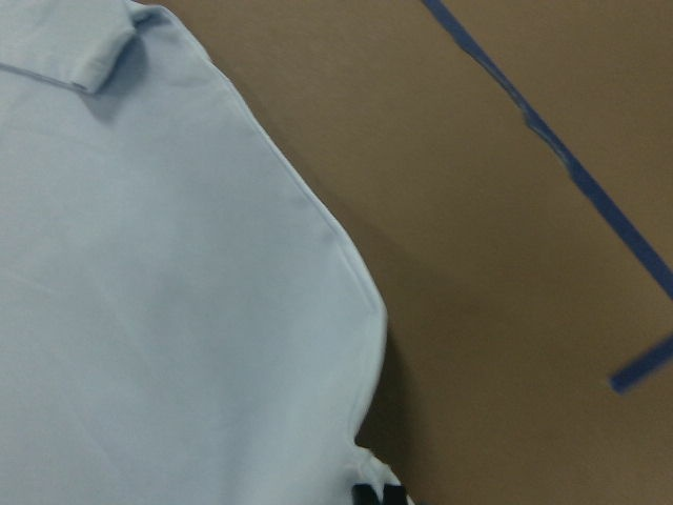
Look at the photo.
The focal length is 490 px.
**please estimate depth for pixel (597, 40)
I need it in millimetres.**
about 301mm

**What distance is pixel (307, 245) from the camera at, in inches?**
about 11.8in

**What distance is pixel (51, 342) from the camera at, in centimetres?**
about 31.3cm

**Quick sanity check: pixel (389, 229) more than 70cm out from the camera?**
no

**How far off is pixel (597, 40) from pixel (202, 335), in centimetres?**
about 30.5cm

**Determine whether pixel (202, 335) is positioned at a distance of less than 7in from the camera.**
no

